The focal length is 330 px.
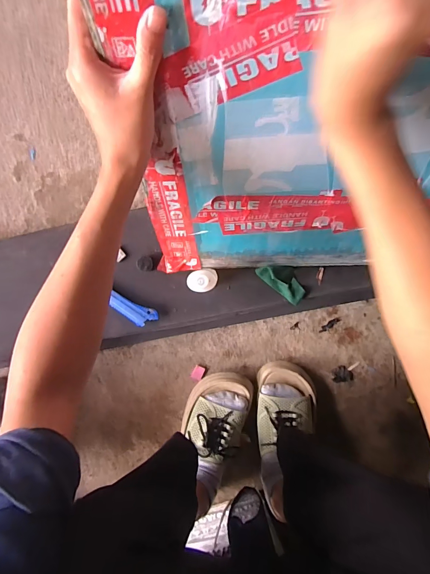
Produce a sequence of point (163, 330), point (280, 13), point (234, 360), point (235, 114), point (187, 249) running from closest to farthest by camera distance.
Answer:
point (280, 13) → point (235, 114) → point (187, 249) → point (163, 330) → point (234, 360)

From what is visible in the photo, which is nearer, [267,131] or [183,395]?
[267,131]

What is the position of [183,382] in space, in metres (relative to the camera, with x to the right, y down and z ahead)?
(-0.057, 0.173, 0.606)

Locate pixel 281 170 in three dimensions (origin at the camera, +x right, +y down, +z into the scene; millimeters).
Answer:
(67, -118, 336)

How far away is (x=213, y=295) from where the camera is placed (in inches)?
20.84

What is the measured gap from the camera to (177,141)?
300mm

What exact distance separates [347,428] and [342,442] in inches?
0.99

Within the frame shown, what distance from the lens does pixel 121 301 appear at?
1.705 ft

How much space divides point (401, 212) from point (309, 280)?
11.41 inches

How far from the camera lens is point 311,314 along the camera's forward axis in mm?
584

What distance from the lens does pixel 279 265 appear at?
19.72 inches

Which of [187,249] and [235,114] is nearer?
[235,114]

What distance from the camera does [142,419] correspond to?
1.999ft

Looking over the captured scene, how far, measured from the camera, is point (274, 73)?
0.807 feet

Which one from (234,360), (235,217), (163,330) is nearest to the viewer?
(235,217)

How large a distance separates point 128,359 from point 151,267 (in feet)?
0.628

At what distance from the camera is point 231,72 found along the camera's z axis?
246mm

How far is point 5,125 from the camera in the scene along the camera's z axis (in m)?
0.567

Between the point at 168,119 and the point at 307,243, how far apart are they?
255mm

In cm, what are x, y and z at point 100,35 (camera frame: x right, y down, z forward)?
(-7.6, -16.7, 22.2)

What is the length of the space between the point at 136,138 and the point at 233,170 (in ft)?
0.361

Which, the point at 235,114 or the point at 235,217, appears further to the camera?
the point at 235,217

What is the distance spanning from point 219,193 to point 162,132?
0.300 ft
